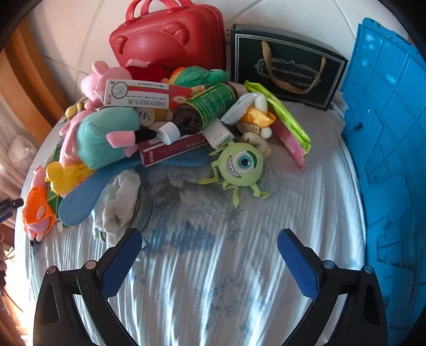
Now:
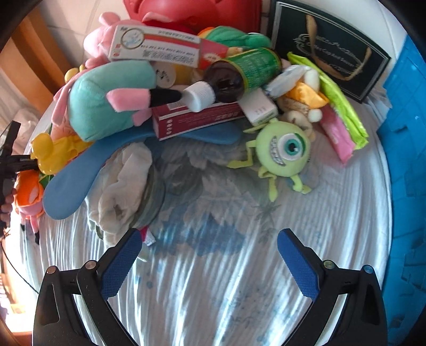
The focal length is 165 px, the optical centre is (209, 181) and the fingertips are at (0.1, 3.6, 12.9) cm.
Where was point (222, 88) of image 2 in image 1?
[189, 123]
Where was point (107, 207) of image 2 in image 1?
[109, 216]
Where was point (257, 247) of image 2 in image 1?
[226, 244]
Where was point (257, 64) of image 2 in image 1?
[212, 100]
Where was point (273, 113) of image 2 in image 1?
[229, 137]
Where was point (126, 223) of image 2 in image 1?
[123, 229]
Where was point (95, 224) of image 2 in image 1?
[100, 230]
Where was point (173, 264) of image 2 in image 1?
[161, 262]
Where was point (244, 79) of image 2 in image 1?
[202, 115]
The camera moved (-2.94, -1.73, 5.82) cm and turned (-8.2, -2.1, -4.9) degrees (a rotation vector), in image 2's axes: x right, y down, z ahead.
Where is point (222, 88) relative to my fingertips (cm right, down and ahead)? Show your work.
Match in image 1: (189, 123)
Lens distortion: too large to triangulate
Depth by eye ≈ 13.9 cm
Right of the camera ≈ 1.2 cm
Down from the camera ≈ -8.9 cm
Offset = (right, down, depth) − fingertips = (1.2, -8.9, 13.9) − (0.1, 3.6, 12.9) = (1.1, -12.5, 1.0) cm
Would closing now pinch that exact spot? no
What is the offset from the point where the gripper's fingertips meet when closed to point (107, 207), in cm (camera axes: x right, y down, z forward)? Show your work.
Match in image 1: (109, 216)
Lens distortion: too large to triangulate
Depth by eye ≈ 13.5 cm
Right of the camera ≈ -9.9 cm
Down from the camera ≈ 2.5 cm
Offset = (right, down, depth) − fingertips = (-9.9, 2.5, 13.5) − (0.1, 3.6, 12.9) = (-10.0, -1.1, 0.6) cm
Would closing now pinch that exact spot? no
